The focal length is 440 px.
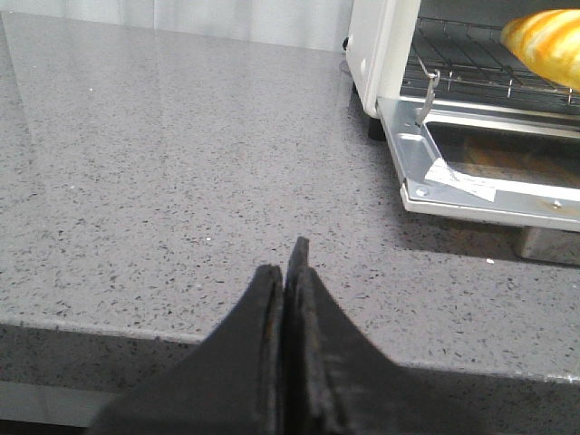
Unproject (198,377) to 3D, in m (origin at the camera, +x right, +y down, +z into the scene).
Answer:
(-0.013, 0.026, 0.065)

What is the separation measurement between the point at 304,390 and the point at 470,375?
0.442ft

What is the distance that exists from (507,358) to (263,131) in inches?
10.43

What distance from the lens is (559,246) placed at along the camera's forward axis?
0.248 meters

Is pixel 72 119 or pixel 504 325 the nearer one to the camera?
pixel 504 325

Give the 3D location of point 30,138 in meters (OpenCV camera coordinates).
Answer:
(-0.194, -0.044, 0.333)

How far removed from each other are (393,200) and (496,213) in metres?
0.078

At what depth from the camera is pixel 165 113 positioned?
0.407m

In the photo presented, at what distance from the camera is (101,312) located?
0.191 m

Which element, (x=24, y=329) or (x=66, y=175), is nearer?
(x=24, y=329)

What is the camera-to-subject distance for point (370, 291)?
219 millimetres

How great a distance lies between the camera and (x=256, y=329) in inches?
3.22

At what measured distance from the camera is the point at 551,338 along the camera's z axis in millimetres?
203

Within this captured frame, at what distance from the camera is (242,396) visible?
6.0 centimetres

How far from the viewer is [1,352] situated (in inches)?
7.36

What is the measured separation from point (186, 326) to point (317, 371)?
130 mm

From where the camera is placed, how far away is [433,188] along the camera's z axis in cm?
24.8

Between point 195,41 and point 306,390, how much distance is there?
69.9 centimetres

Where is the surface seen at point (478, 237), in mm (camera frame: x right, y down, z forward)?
(115, 25, 272)

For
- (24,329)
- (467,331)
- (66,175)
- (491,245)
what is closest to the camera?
(24,329)

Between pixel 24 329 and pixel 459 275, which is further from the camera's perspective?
pixel 459 275

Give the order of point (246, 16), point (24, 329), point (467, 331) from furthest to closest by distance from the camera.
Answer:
point (246, 16)
point (467, 331)
point (24, 329)
